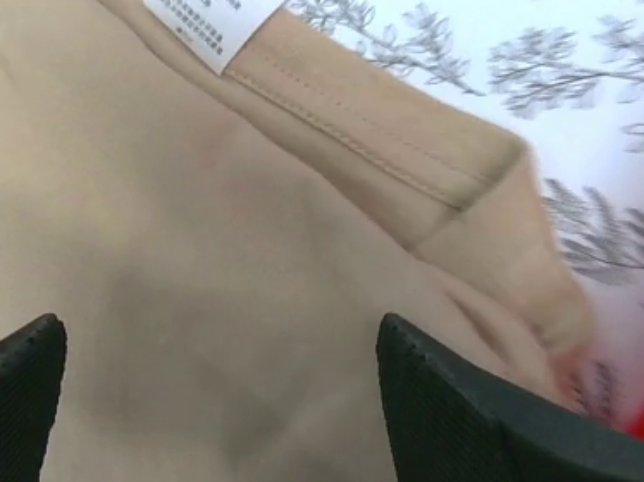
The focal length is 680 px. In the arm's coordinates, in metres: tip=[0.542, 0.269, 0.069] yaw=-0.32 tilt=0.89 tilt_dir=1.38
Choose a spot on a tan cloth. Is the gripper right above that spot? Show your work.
Tan cloth: at (217, 233)
Where the gripper would land: (232, 318)
Error right in the picture ~ -0.004 m
Error up in the picture ~ 0.022 m
Picture right, in the arm's axes = (cos(yaw), sin(yaw)) = (cos(-0.32), sin(-0.32)) = (0.949, -0.315)
Picture up, in the arm's axes = (-sin(yaw), cos(yaw)) = (0.315, 0.949)
Move = error right * picture right + error up * picture up = -0.004 * (0.949, -0.315) + 0.022 * (0.315, 0.949) = (0.003, 0.022) m
Goal = tip + move = (0.542, 0.269) + (0.003, 0.022) = (0.545, 0.291) m
Distance to move = sqrt(0.003**2 + 0.022**2) = 0.022 m
Lined up (within 0.02 m)? 0.022 >= 0.02, so no
